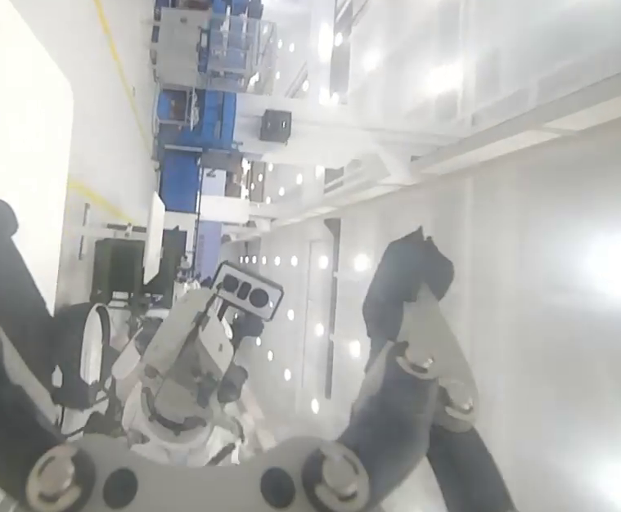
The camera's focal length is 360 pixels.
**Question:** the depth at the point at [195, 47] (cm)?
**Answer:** 477.9

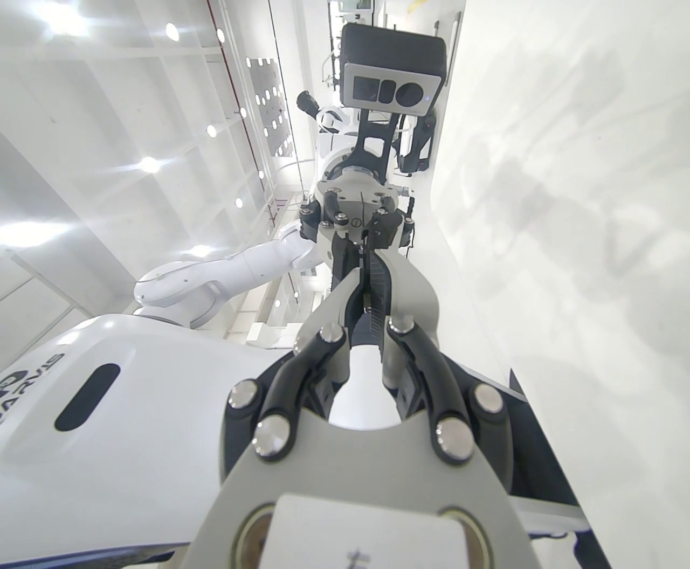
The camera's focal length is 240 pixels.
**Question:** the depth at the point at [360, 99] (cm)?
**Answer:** 16.0

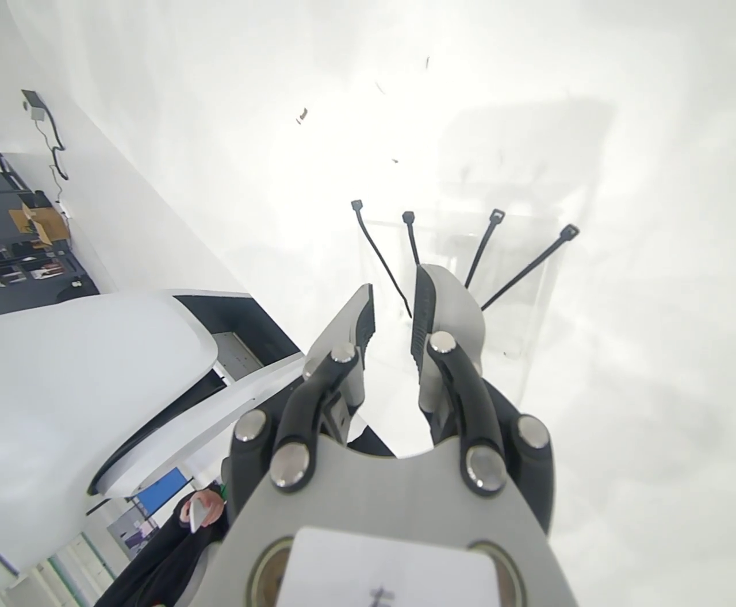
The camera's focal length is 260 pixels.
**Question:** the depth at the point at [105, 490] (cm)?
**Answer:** 25.7

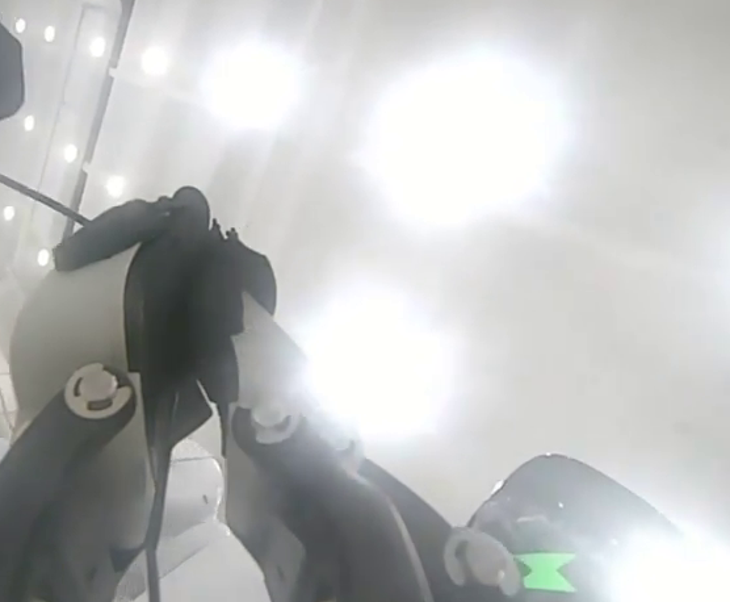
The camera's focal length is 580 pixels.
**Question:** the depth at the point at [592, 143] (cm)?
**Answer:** 403.7

